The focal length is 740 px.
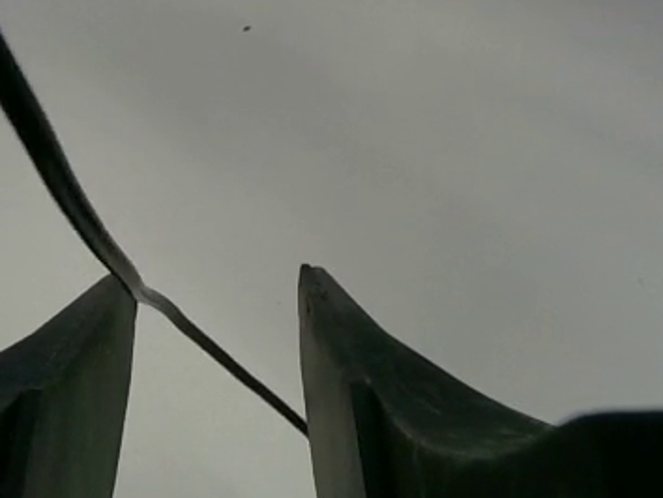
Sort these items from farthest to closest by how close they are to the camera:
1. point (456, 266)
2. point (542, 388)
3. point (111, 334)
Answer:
point (456, 266), point (542, 388), point (111, 334)

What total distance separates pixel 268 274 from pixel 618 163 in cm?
17.6

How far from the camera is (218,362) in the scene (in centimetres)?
36.0

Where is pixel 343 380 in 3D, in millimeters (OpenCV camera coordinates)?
(1, 16, 90)

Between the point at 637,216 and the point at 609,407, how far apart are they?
0.089m

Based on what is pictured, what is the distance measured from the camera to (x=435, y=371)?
0.314 ft

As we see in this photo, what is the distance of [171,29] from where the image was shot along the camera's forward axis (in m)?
0.481

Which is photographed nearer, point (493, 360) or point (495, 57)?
point (493, 360)

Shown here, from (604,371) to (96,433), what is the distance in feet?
0.855

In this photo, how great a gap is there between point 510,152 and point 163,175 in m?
0.191

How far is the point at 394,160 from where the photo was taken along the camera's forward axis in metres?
0.393

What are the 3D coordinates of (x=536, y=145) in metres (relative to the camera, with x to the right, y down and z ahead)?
(0.101, -0.052, 0.379)

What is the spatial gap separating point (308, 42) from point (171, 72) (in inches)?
3.56

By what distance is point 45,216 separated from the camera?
16.83 inches

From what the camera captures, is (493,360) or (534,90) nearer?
(493,360)

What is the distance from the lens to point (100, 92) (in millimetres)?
467

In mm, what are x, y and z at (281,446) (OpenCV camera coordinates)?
(-23, 87, 335)

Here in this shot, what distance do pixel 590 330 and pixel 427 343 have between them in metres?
0.068

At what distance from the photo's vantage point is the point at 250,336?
363mm

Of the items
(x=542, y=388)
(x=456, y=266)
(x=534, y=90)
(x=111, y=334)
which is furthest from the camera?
(x=534, y=90)

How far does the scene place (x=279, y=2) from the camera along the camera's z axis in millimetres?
469

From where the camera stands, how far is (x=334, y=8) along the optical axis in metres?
0.455

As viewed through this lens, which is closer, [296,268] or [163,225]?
[296,268]
